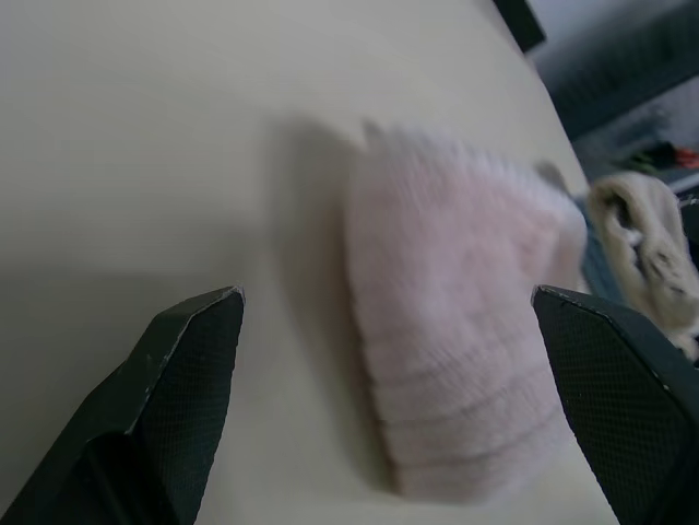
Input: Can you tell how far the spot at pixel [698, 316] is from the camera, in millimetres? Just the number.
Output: 368
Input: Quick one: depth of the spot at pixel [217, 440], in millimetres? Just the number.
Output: 83
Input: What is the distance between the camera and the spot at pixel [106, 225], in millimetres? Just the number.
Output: 89
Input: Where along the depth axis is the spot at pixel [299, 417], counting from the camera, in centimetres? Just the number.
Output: 10.8
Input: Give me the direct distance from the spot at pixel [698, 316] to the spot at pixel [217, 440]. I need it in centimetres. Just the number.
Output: 43.4
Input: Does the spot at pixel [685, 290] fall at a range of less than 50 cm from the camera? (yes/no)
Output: yes
